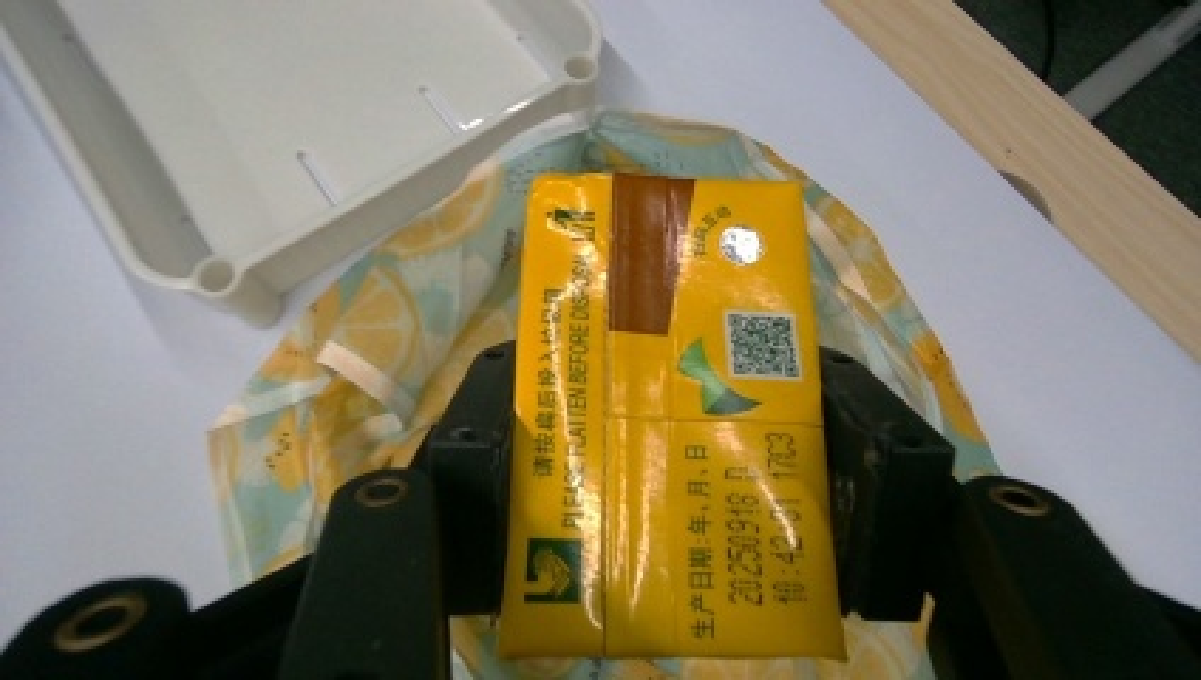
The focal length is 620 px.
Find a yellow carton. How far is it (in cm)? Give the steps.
Location: (672, 553)
Edges: (516, 416), (820, 416)
Size in the image = 820 - 516 = 304 px
True size ~ 4.0 cm
Depth = focal length * true size / size in the image = 620 * 4.0 / 304 = 8.2 cm
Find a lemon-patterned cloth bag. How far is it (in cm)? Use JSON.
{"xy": [332, 417], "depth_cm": 19.1}
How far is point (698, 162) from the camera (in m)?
0.222
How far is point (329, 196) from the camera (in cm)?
27.6
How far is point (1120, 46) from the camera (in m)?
1.329
